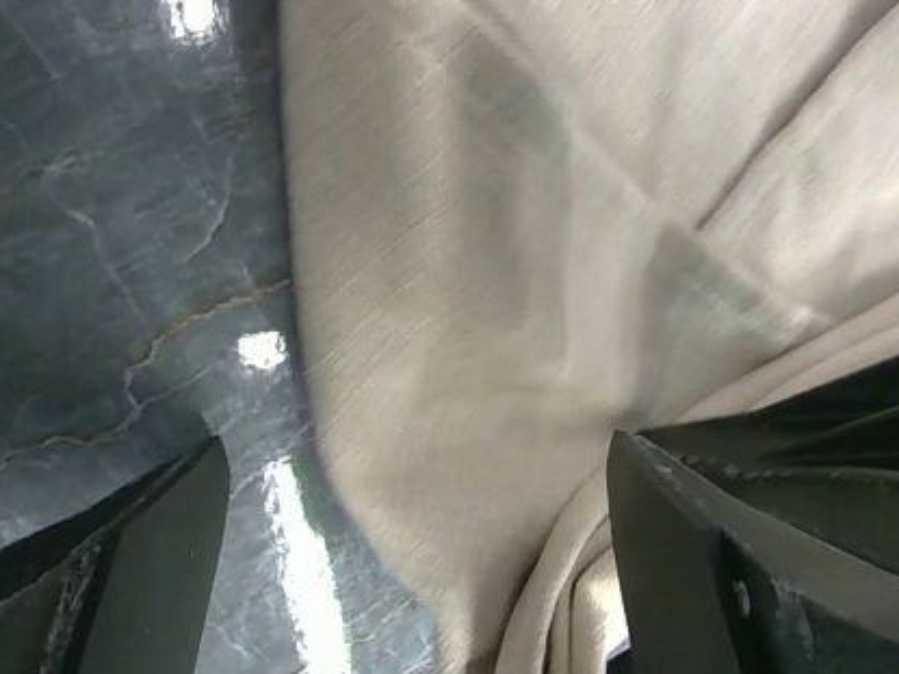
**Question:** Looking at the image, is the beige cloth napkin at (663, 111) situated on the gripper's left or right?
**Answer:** right

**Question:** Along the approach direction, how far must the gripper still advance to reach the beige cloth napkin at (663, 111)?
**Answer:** about 6.8cm

